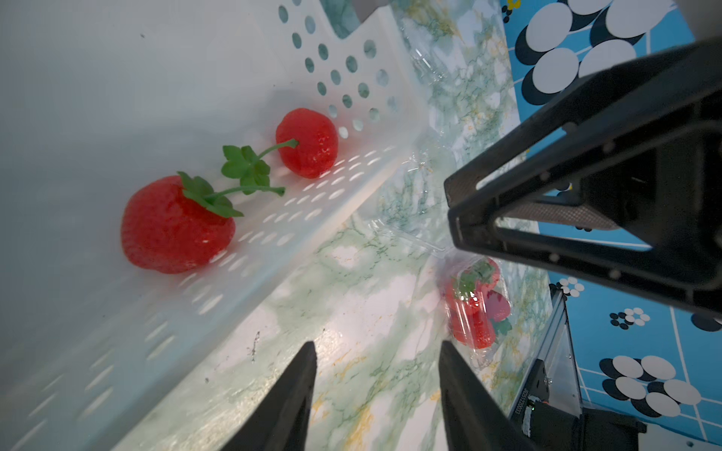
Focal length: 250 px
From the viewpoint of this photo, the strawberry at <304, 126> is 15.4 cm away.
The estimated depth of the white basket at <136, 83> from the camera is 12.0 cm.
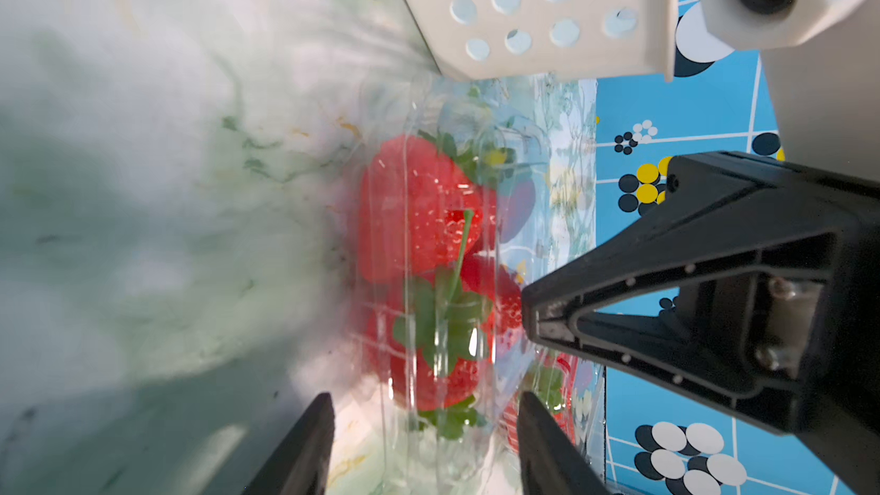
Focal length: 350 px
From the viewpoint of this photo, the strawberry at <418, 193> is 10.3 cm away.
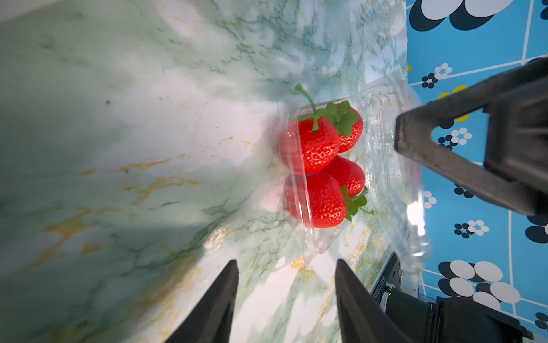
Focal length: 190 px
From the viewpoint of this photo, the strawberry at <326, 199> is 13.9 cm away.
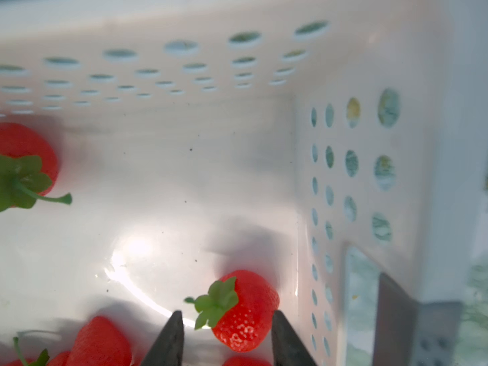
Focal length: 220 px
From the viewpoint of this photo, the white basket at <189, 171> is 13.0 cm away.
